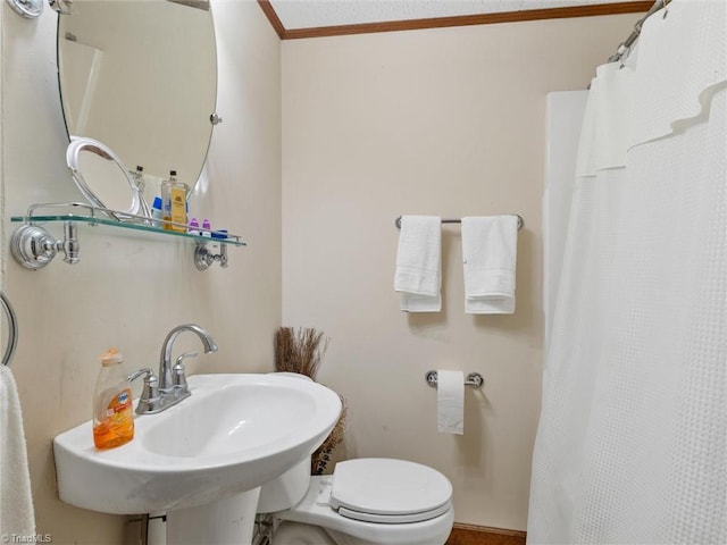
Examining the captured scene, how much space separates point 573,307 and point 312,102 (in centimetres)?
141

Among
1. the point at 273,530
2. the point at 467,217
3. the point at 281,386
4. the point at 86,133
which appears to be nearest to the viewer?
the point at 86,133

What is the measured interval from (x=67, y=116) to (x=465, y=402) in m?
1.64

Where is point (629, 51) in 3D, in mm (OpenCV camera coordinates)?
(876, -726, 1212)

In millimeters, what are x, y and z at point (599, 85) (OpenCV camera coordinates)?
(806, -639, 1261)

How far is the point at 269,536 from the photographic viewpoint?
1.35 m

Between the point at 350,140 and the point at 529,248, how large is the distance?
0.94m

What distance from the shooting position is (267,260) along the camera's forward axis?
5.25 ft

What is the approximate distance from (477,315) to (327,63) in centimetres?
135

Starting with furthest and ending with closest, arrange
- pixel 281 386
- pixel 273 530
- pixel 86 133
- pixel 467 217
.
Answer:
1. pixel 467 217
2. pixel 273 530
3. pixel 281 386
4. pixel 86 133

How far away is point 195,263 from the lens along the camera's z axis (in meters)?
1.07

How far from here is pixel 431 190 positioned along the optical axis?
1.66 meters

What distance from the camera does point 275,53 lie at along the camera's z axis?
1.69 metres

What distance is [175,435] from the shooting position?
2.60 feet

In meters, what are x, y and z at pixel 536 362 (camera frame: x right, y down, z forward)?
(0.75, 0.39, 1.60)

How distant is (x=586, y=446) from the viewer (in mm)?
1055

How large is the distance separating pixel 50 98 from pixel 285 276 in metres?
1.17

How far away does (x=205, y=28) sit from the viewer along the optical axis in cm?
109

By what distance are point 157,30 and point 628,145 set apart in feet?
4.27

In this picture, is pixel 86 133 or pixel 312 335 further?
pixel 312 335

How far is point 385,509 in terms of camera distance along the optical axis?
3.82 feet

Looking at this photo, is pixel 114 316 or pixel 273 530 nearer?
pixel 114 316

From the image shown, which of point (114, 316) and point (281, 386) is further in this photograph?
point (281, 386)
